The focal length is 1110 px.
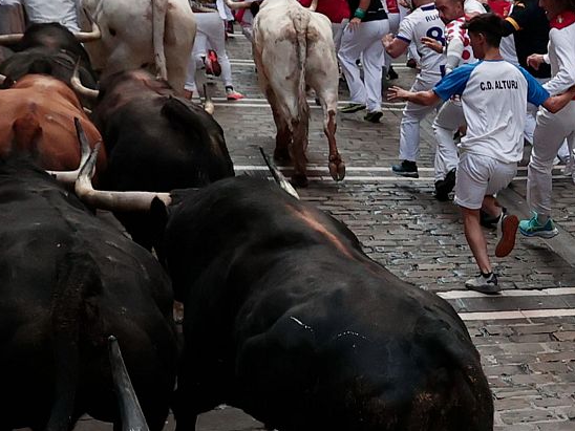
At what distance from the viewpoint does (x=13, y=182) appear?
19.4 ft

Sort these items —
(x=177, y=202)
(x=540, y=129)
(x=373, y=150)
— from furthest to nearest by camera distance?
(x=373, y=150) → (x=540, y=129) → (x=177, y=202)

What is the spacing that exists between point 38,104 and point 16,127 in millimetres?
514

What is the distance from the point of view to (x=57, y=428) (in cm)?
417

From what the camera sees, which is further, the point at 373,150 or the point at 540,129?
the point at 373,150

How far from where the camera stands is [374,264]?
489 centimetres

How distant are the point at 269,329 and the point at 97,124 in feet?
16.1

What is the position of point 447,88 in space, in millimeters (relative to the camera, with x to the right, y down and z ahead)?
(1277, -1005, 8822)

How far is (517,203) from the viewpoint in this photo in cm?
1124

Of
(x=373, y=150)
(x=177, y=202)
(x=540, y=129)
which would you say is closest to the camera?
(x=177, y=202)

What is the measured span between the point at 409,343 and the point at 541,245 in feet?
20.0

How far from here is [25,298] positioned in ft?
15.5

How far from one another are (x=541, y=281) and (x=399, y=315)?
5.07m

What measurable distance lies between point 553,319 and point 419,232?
8.29 ft

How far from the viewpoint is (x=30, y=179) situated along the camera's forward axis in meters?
6.04

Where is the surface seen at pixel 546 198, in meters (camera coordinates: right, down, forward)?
(2.29, -0.15, 9.70)

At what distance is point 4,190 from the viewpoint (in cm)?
580

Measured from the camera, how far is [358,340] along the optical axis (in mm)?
4200

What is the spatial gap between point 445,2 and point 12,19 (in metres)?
7.13

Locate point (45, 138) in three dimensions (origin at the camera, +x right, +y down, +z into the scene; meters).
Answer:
(-1.60, -0.50, 7.72)

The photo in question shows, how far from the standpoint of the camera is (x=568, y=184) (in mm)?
12023
